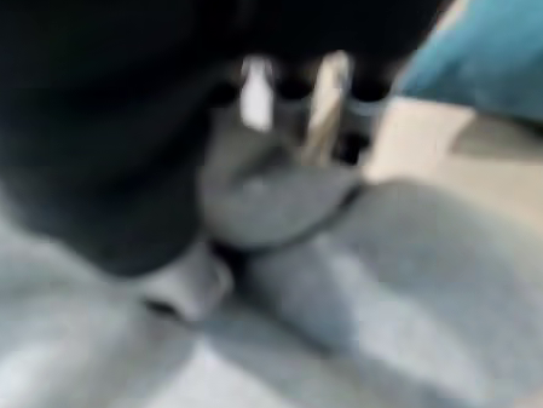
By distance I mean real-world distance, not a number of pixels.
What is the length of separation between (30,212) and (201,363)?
0.059 m

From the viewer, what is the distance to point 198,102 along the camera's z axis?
0.226 ft

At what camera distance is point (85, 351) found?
0.102m

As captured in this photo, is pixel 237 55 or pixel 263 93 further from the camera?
pixel 263 93

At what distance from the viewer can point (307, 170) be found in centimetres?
11.0

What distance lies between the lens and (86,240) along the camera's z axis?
76 millimetres

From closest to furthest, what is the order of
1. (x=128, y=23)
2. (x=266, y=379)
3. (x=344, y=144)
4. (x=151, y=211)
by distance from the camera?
(x=128, y=23)
(x=151, y=211)
(x=266, y=379)
(x=344, y=144)

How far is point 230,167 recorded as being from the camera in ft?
0.342

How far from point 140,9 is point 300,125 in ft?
0.374

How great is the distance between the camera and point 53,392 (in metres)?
0.096

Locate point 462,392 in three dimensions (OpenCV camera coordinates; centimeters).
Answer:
(4.9, 4.8, 9.5)

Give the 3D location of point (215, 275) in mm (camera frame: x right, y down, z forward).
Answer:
(-15, 20, 103)

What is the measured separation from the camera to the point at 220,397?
0.096m

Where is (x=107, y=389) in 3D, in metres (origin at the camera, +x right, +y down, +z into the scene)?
(-0.045, 0.051, 0.100)

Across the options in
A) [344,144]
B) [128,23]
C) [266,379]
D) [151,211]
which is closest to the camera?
[128,23]

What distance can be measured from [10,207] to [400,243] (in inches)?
3.79

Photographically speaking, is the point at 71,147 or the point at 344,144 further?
the point at 344,144

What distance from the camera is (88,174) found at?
64 millimetres

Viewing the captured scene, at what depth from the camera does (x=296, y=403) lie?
0.094 metres

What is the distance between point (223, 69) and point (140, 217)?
3.2 centimetres

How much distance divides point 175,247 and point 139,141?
1.20 inches

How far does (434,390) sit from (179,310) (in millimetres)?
71

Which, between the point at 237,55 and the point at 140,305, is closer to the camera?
the point at 237,55
